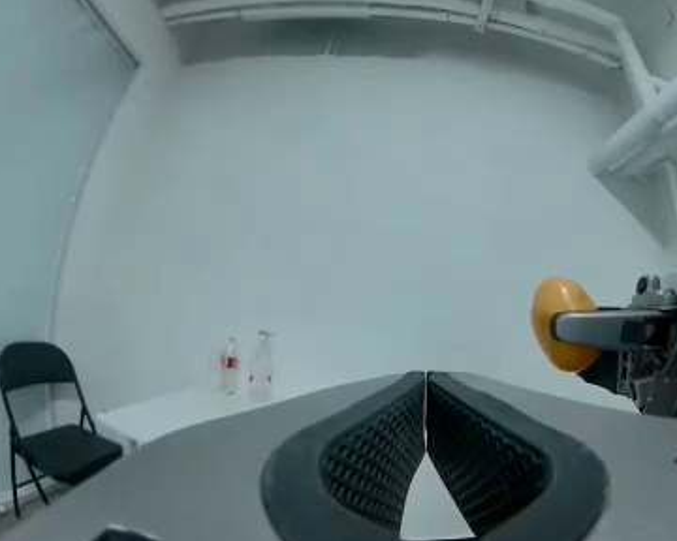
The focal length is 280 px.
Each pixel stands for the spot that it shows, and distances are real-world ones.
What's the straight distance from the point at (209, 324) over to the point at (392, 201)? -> 4ft
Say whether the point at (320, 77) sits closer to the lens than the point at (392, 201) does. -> no
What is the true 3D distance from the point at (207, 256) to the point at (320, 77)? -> 4ft
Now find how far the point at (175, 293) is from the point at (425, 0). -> 7ft
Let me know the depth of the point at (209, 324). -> 5ft
